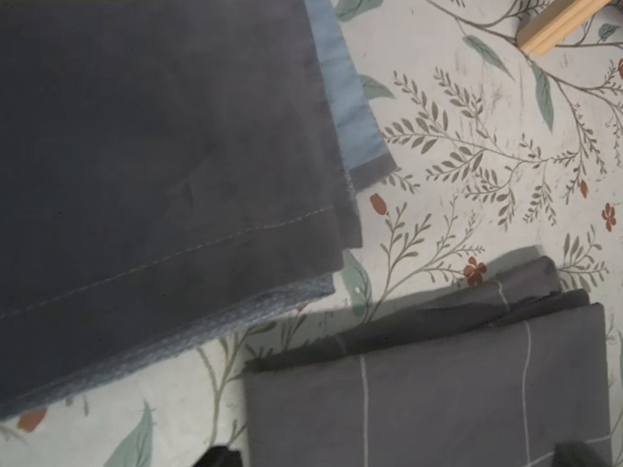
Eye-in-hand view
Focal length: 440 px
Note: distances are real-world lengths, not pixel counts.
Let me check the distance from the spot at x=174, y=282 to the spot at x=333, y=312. 6.7 centimeters
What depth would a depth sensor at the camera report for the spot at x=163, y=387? 15.4 centimeters
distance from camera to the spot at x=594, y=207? 24.8 centimeters
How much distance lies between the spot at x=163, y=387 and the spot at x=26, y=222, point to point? 6.2 centimeters
